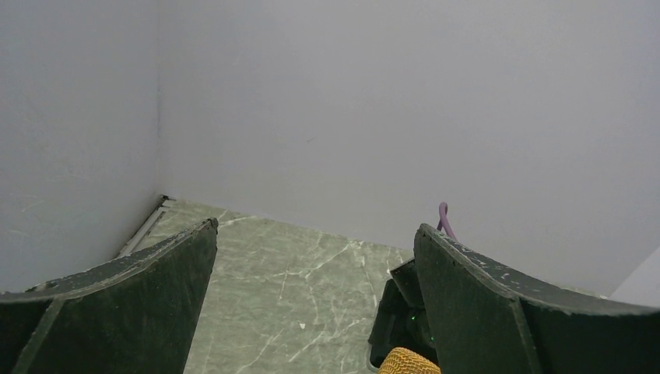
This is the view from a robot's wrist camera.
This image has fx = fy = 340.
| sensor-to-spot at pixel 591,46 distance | 59.0 centimeters |
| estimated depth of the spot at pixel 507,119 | 66.4 centimeters |
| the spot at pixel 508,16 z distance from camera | 57.3 centimeters |
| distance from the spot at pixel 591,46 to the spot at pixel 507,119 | 17.8 centimeters |
